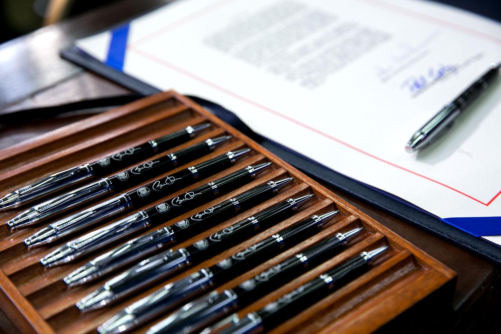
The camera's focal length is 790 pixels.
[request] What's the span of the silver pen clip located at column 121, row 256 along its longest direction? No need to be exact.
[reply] 57 millimetres.
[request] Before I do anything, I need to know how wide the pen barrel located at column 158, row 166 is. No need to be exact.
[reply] 11 millimetres.
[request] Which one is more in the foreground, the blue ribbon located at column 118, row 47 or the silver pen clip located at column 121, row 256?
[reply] The silver pen clip.
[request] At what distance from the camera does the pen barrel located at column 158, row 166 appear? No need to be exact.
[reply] 432 millimetres.
